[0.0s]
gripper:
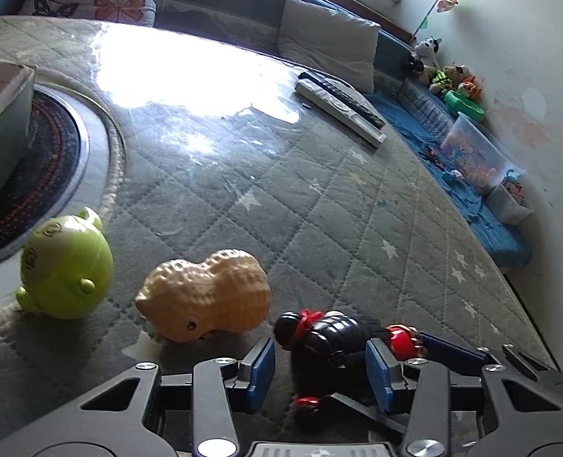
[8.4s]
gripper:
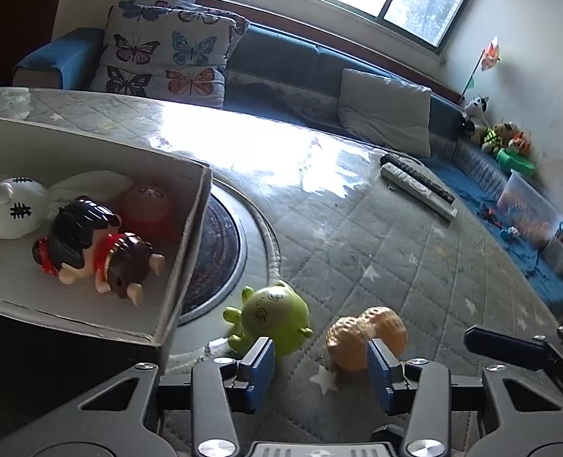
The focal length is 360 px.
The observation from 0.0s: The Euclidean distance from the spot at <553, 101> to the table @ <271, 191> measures 201.2cm.
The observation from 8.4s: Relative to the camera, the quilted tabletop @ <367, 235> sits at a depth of 43.7cm.
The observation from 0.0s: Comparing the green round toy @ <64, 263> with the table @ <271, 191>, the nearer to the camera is the green round toy.
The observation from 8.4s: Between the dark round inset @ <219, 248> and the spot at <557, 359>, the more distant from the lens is the dark round inset @ <219, 248>.
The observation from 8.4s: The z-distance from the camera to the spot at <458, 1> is 243.8cm.
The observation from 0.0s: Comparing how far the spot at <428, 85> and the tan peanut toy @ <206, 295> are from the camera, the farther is the spot at <428, 85>.
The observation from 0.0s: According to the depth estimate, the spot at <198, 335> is 16.6cm from the camera.
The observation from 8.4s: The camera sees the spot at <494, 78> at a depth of 215.5cm.
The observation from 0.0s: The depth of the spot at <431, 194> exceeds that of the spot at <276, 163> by 14.0cm.
